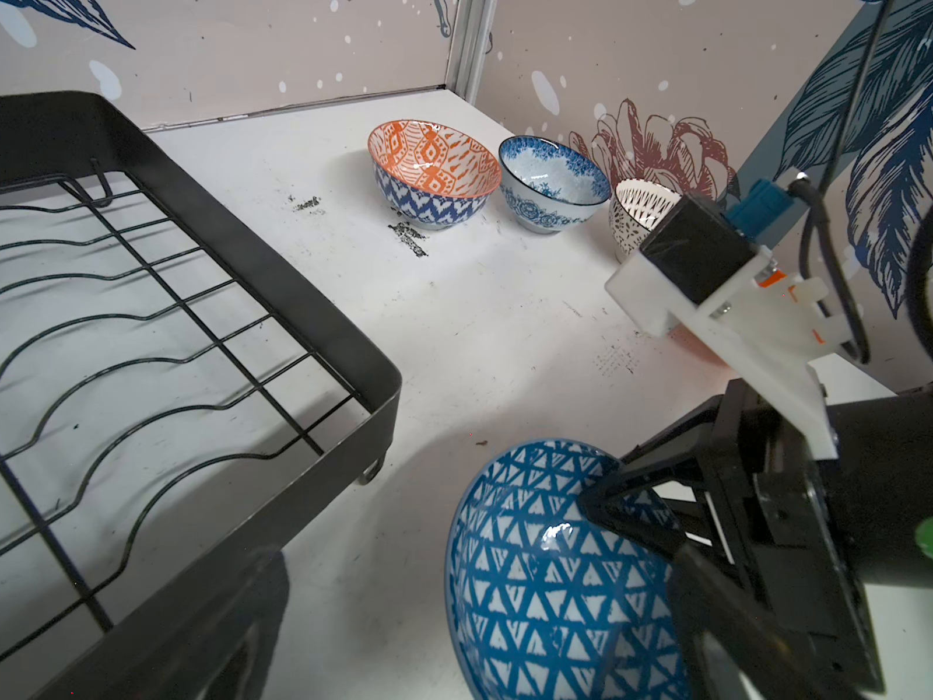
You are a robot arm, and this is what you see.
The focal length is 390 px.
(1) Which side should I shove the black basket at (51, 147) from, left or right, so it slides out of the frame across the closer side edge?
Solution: right
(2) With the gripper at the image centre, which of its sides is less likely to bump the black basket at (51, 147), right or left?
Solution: right
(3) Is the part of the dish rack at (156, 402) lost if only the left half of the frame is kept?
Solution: no
